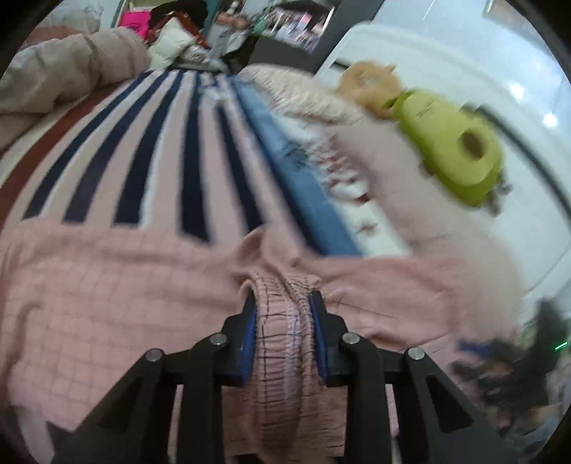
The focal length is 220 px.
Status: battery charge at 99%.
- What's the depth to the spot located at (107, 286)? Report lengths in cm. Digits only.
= 12.3
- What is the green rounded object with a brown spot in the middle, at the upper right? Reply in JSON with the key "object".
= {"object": "avocado plush cushion"}
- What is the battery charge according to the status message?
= The battery charge is 99%.
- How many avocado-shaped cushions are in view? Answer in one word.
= One
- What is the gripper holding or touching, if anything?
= The gripper is pinching a piece of pinkish-beige fabric.
